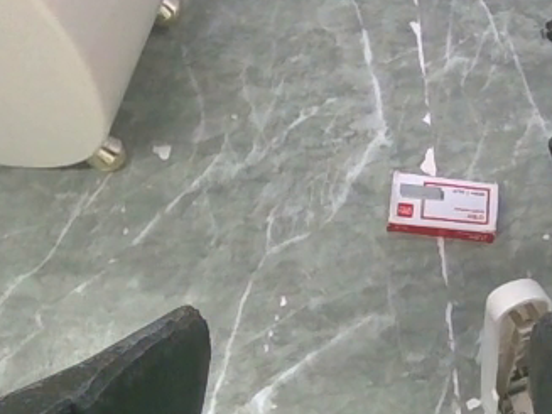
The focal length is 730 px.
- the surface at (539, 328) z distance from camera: 5.2 in.
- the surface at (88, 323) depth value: 17.8 in.
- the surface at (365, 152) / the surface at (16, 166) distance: 8.7 in.
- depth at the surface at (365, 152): 19.5 in.
